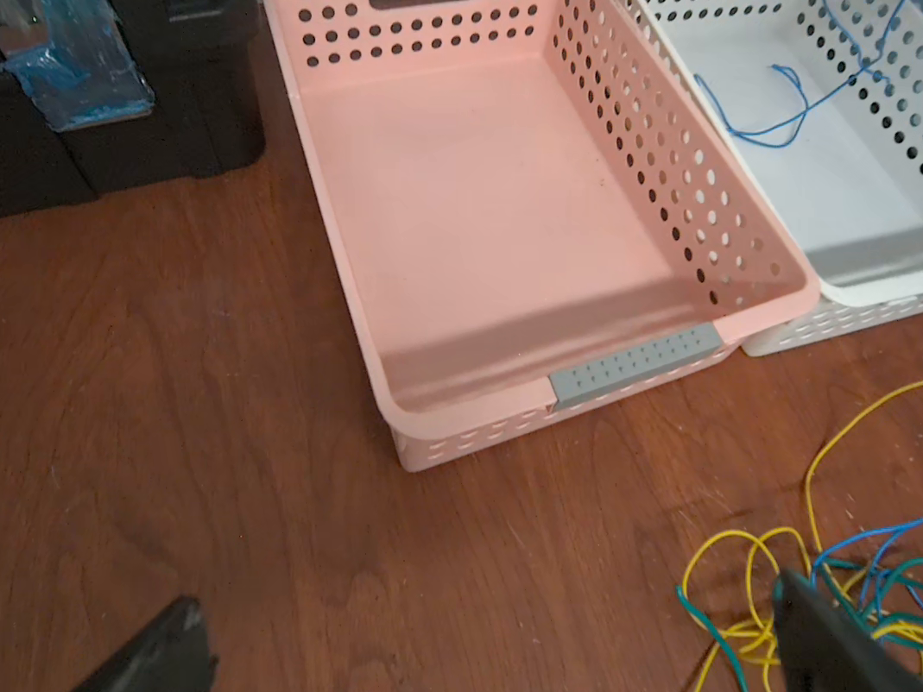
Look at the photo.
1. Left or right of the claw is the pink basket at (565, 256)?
Pretty sure it's right.
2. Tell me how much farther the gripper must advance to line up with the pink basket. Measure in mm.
Around 264 millimeters forward.
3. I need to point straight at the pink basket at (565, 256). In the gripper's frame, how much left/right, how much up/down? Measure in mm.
It's 41 millimeters right and 63 millimeters down.
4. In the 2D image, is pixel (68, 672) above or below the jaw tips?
In the 2D image, pixel (68, 672) is below the jaw tips.
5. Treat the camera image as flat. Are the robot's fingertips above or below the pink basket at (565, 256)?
The robot's fingertips appear below the pink basket at (565, 256) in the camera image.
